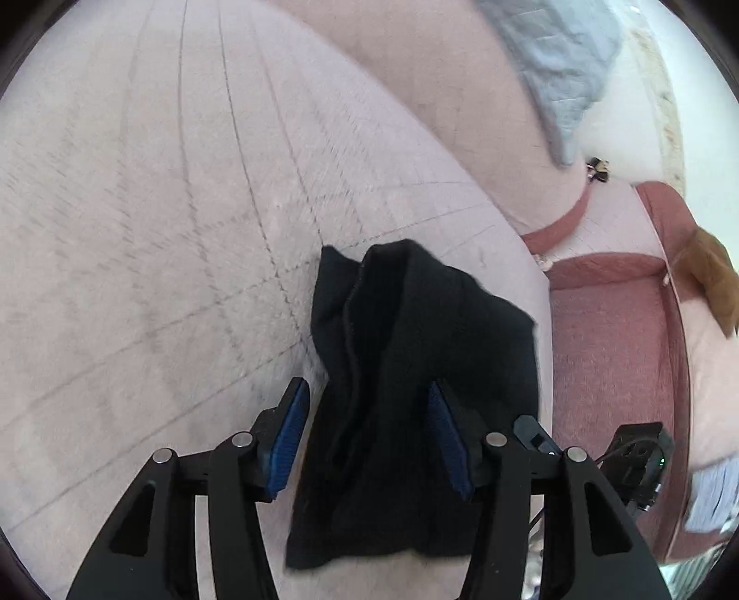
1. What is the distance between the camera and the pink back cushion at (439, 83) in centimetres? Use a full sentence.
In this image, the depth of the pink back cushion at (439, 83) is roughly 28.9 cm.
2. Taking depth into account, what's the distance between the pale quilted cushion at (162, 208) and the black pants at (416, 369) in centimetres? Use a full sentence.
The pale quilted cushion at (162, 208) and the black pants at (416, 369) are 13.7 cm apart.
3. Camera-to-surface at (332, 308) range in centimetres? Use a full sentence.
From where the picture was taken, the surface at (332, 308) is about 14.0 cm away.
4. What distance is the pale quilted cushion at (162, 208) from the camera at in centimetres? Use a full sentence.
In camera coordinates, the pale quilted cushion at (162, 208) has a depth of 9.9 cm.
